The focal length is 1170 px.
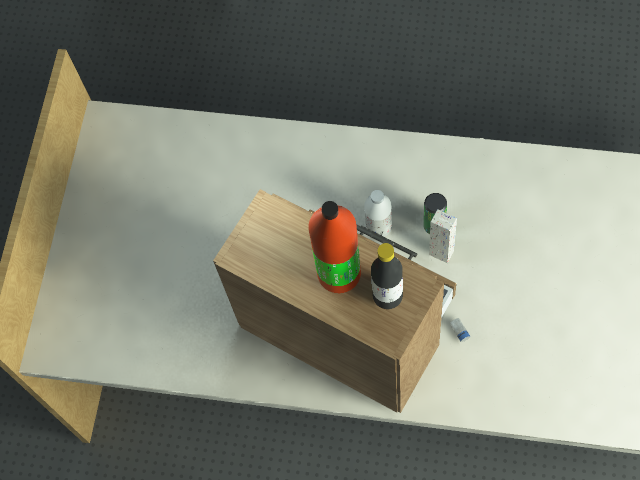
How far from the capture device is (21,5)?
3.988 meters

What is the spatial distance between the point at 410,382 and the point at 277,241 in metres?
0.451

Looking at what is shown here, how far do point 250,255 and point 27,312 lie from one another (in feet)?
2.223

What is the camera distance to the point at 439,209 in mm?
2698

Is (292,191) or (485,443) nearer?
(292,191)

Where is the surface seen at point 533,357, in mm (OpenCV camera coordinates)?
(488, 268, 2684)

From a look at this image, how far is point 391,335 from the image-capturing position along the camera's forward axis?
2.306 metres

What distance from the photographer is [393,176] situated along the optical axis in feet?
9.474

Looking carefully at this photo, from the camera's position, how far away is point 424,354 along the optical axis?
256.2 centimetres

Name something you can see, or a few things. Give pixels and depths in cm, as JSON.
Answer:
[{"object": "box", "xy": [442, 236], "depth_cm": 265.9}]

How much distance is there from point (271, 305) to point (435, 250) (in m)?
0.502

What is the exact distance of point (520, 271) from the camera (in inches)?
108.96

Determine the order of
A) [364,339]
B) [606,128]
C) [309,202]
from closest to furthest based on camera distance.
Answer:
1. [364,339]
2. [309,202]
3. [606,128]

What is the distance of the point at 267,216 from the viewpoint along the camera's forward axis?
7.956 ft

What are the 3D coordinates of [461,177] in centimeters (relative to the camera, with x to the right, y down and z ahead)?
(34.6, -15.3, 287.4)

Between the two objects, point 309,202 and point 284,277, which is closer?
point 284,277

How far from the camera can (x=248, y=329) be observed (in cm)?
273.4

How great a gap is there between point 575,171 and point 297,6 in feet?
4.596
